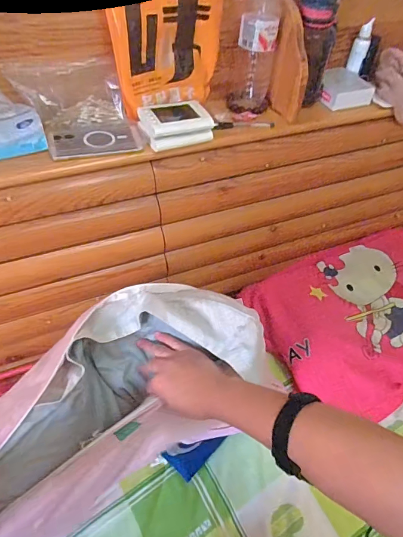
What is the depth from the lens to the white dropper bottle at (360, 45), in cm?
83.1
